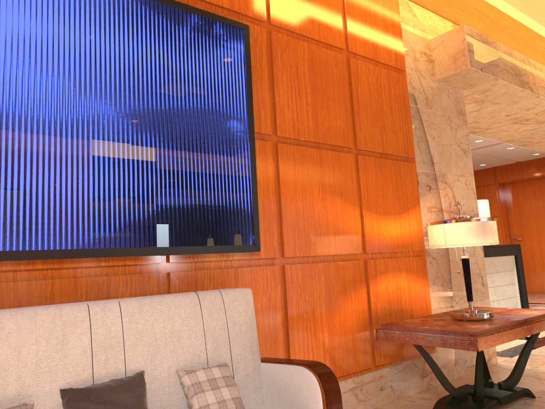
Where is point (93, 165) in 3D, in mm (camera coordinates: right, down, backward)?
(-863, -95, -2279)

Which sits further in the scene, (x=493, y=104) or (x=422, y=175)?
(x=493, y=104)

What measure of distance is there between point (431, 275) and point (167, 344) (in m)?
2.67

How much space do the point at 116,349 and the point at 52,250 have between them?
1.73ft

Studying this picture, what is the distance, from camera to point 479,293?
4493 millimetres

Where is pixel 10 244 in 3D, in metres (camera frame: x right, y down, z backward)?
(-1.11, 0.25, -2.00)

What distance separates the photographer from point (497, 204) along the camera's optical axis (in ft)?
37.9

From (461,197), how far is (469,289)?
156 centimetres

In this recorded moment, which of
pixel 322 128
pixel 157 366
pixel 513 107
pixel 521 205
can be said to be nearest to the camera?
pixel 157 366

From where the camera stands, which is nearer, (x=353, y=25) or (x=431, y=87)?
(x=353, y=25)

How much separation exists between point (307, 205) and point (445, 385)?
1521 millimetres

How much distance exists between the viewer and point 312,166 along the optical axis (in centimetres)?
329

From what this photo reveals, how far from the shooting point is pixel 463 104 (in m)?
4.90

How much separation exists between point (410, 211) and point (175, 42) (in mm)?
2348

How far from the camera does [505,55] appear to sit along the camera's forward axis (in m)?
4.89

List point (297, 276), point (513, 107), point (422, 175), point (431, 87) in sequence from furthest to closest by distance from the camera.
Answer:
1. point (513, 107)
2. point (431, 87)
3. point (422, 175)
4. point (297, 276)

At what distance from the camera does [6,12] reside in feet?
7.03

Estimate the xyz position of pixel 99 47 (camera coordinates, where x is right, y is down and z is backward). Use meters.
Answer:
(-0.88, -0.70, -2.39)

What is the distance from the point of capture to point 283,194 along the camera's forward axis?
308cm

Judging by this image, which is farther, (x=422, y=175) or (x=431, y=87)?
(x=431, y=87)

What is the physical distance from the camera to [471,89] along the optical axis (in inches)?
195

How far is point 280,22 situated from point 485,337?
2.41 metres

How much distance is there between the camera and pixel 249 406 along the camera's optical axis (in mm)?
2264
